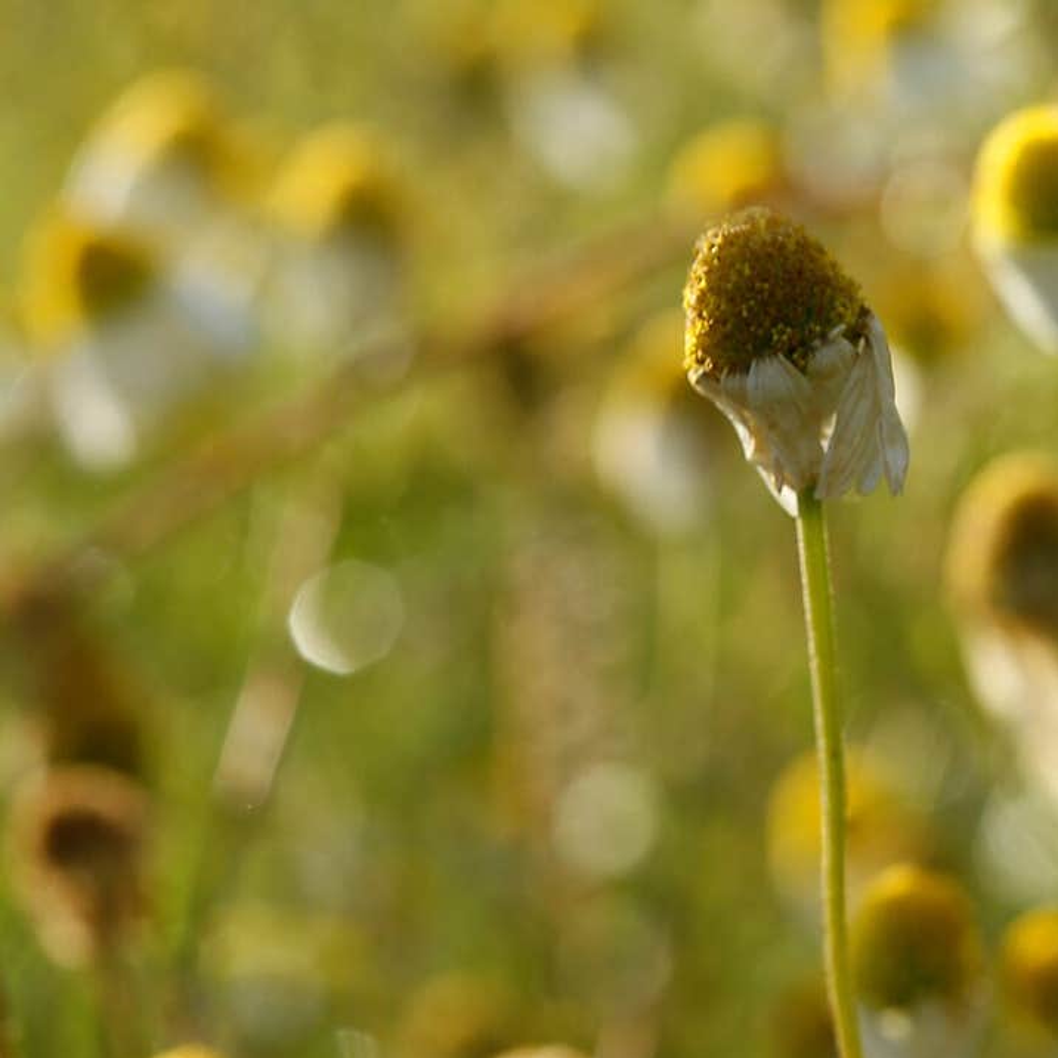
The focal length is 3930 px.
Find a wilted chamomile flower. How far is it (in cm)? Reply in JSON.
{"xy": [791, 359], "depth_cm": 29.7}
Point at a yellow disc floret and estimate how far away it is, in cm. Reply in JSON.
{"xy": [764, 296], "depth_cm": 29.7}
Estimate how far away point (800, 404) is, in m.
0.29
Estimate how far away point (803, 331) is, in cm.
29.7
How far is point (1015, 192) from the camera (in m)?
0.41
